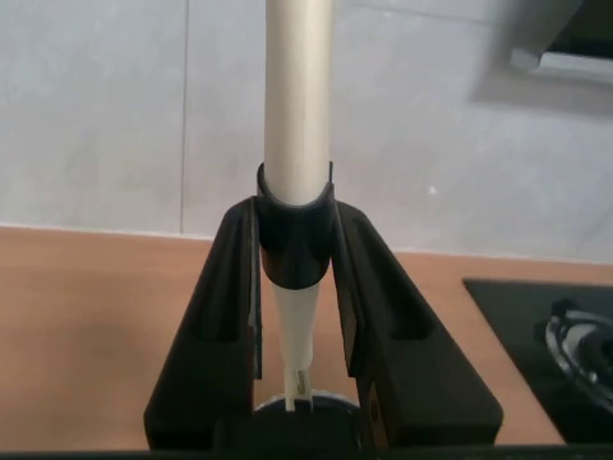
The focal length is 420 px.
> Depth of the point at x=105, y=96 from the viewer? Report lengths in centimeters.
53 cm
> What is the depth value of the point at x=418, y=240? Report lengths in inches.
32 in
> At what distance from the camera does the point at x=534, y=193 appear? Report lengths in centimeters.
80 cm
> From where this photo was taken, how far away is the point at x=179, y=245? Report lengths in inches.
25 in
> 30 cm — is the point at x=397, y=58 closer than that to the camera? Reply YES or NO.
NO
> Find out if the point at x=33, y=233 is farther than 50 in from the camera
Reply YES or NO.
NO
